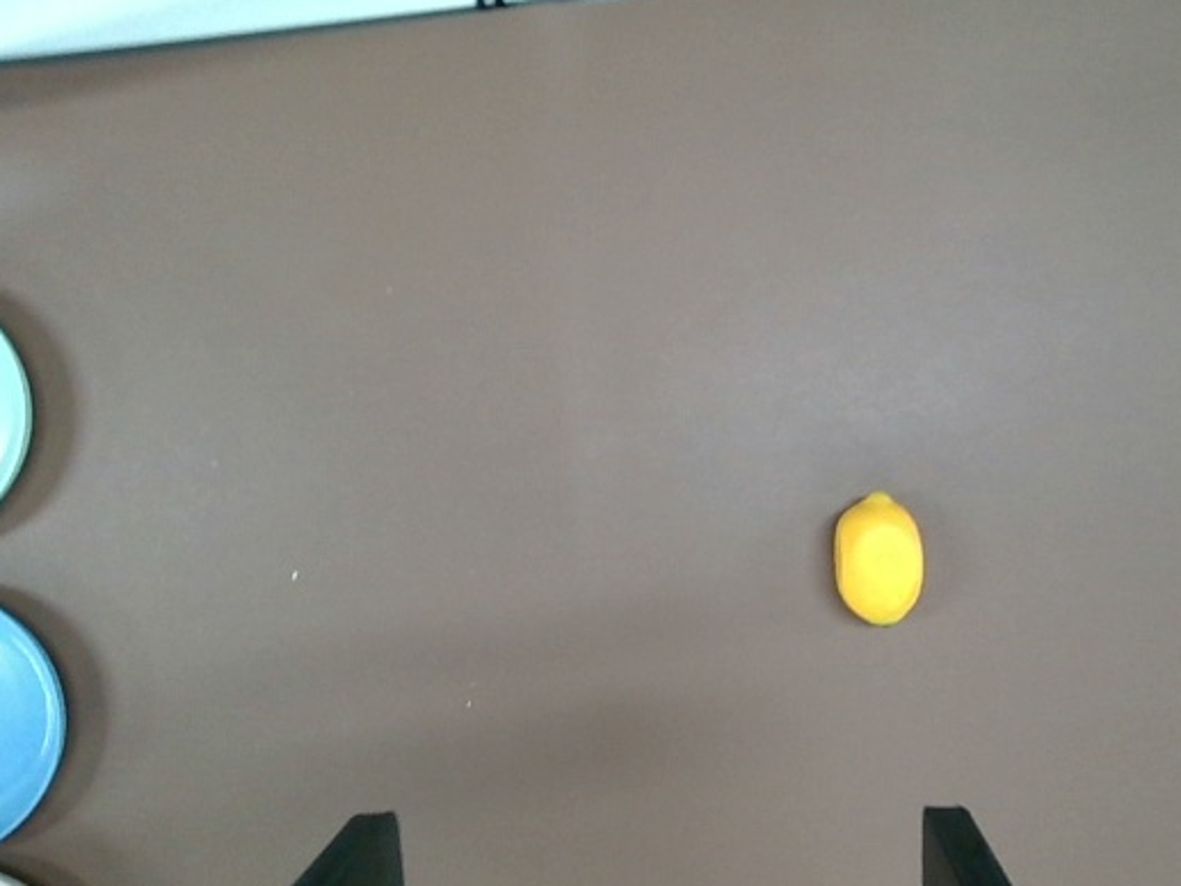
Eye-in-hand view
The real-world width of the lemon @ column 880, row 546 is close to 5.8 cm.
